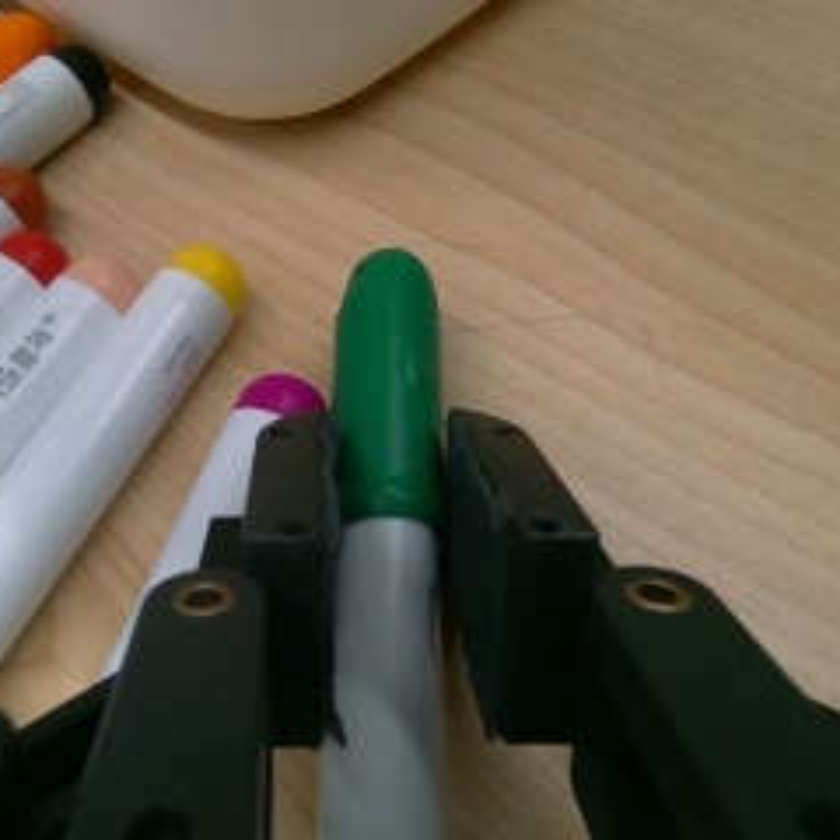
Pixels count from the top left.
Relative to the camera, the green cap located at (383,400) sits at a depth of 9 cm.
The segment joining the green cap located at (383,400) and the purple-capped marker located at (278,397) has a length of 2 cm.
The range from the camera to the purple-capped marker located at (278,397) is 11 cm.
